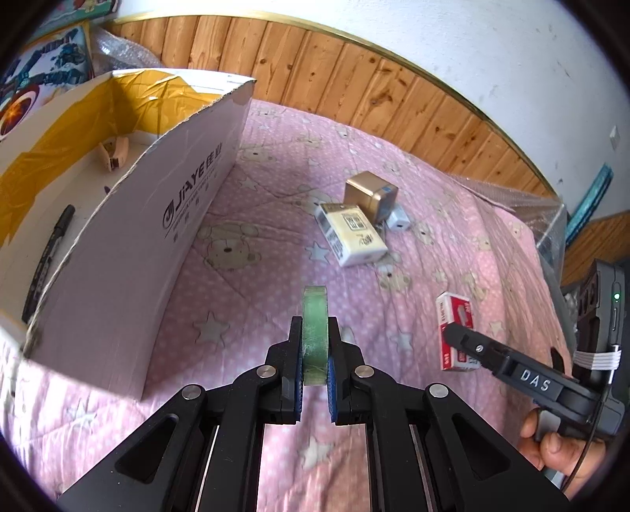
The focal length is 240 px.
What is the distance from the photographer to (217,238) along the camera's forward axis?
21.9 centimetres

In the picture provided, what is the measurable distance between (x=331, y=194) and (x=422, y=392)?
0.285 metres

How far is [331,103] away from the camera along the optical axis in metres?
0.498

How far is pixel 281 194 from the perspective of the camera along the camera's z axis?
11.35 inches

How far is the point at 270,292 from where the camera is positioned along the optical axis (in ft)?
0.668

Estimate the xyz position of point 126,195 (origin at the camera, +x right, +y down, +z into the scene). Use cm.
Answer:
(-7.3, -2.6, 7.2)

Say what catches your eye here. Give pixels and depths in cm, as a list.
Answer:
- cardboard box (165, 221): 12.4 cm

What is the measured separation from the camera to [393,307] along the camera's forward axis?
23.9 cm

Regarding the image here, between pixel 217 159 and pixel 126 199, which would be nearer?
pixel 126 199

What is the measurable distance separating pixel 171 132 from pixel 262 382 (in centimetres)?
11.7

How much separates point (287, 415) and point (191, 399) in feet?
0.104

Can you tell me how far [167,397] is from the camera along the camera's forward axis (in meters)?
0.125

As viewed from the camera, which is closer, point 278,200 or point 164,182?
point 164,182

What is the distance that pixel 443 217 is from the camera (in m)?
0.418

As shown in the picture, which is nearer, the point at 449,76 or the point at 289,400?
the point at 289,400

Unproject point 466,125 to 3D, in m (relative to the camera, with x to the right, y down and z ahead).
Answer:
(0.412, -0.363, 0.478)

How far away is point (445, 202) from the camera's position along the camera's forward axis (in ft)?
1.544

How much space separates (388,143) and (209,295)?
54.3 cm
